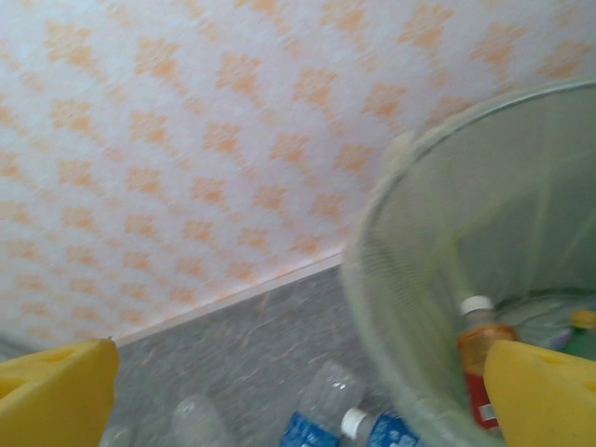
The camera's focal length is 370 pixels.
Operator: Given 80 cm, is the red-orange bottle located at 480,349 nearer the camera than that? True or false?
Robot: true
Operator: Which is closer to where the photo was taken from, point 415,429 or point 123,20?
Robot: point 415,429
Operator: Give me the depth of point 63,366. I need it in cm.
Robot: roughly 7.4 cm
